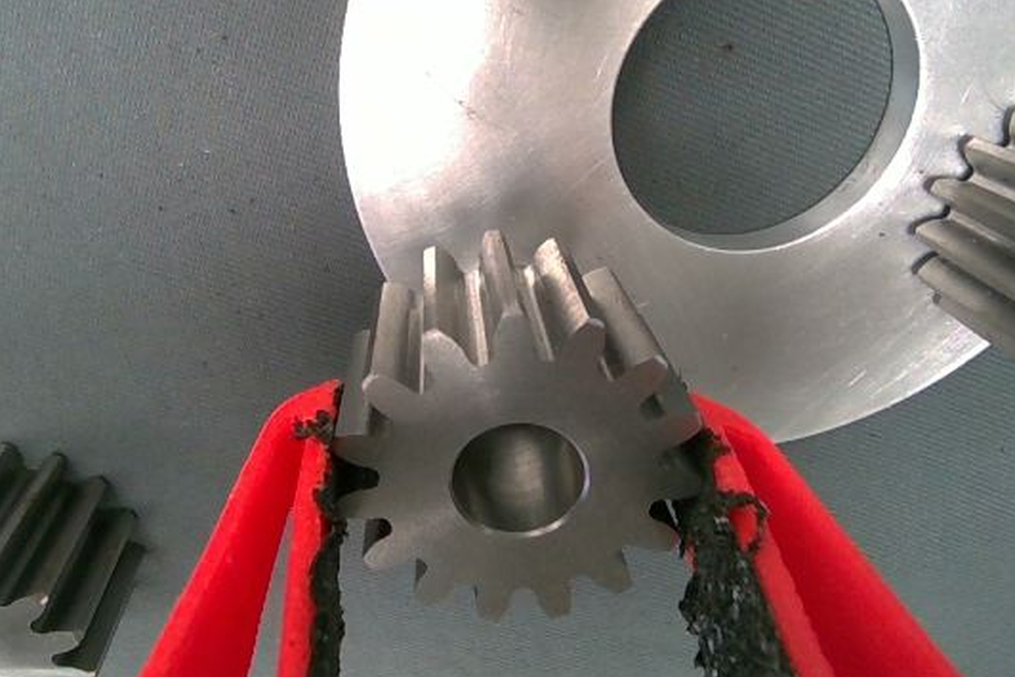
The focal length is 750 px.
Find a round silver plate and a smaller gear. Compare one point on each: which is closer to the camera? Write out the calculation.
Round silver plate: at (481, 56), depth ≈ 11.7 cm
Smaller gear: at (516, 466), depth ≈ 9.0 cm
Compare the depths: 9.0 < 11.7
Answer: smaller gear
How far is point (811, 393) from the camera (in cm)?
14.5
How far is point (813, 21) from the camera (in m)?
0.124
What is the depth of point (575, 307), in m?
0.079
